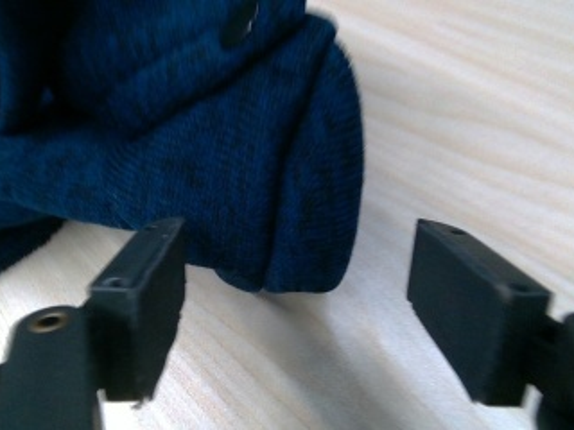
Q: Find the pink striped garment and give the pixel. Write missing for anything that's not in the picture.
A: missing
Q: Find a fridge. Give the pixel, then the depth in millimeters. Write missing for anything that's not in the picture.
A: missing
Q: Any idea how far point column 379, row 147 is from point column 210, row 353?
A: 114 mm
Q: Is point column 45, row 169 out past 69 mm from the camera? Write 1 for yes and 0 for no.
A: 1
Q: Point to the garment, then give the depth in millimeters. Write missing for anything that's not in the picture.
A: column 275, row 180, 119 mm
